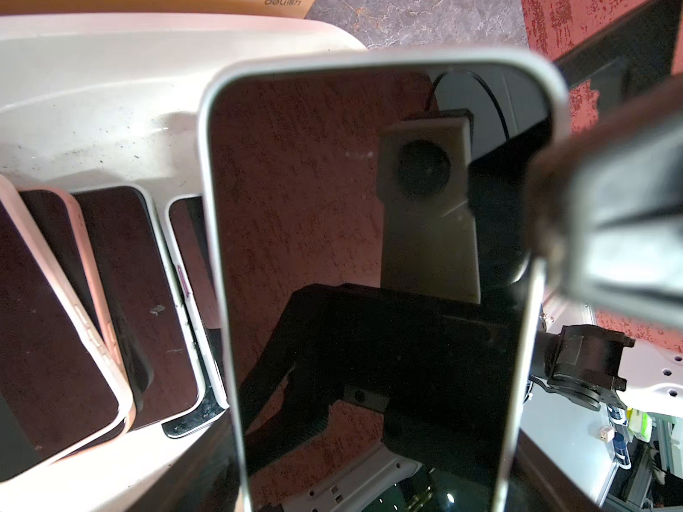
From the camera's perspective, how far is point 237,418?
8.7 centimetres

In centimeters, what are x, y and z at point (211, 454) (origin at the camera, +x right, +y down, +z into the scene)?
(-3.2, 4.7, 7.5)

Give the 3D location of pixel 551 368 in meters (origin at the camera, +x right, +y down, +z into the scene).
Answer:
(0.271, 0.135, 0.352)

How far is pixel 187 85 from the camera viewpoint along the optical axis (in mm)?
204

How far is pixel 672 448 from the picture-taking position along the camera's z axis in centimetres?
83.7

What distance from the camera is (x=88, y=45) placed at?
0.148 meters

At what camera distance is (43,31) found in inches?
5.31

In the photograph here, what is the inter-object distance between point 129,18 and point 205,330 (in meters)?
0.171

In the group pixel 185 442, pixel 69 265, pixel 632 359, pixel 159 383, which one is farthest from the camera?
pixel 632 359

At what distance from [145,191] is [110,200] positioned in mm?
19

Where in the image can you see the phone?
[331, 200]

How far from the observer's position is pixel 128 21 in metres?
0.149

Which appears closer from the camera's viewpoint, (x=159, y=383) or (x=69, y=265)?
(x=69, y=265)

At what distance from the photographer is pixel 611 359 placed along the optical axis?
12.03 inches

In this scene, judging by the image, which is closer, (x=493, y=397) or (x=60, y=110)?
(x=493, y=397)

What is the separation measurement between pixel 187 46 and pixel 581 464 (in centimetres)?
90.2

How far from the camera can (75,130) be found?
193 mm

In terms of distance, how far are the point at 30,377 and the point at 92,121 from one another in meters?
0.144
